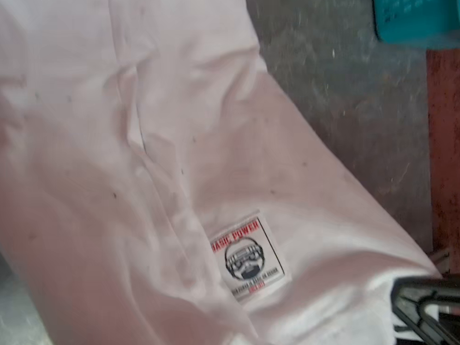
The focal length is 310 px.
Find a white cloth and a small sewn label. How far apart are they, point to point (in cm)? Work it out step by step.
White cloth: at (122, 134), depth ≈ 20.6 cm
Small sewn label: at (245, 255), depth ≈ 19.1 cm
Offset across the image ≈ 10.8 cm
Depth offset = 20.6 − 19.1 = 1.5 cm
Distance = √(offset across the image² + depth offset²) = √(10.8² + 1.5²) = 10.9 cm
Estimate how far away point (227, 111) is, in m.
0.248
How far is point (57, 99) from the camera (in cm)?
18.8
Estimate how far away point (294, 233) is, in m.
0.192
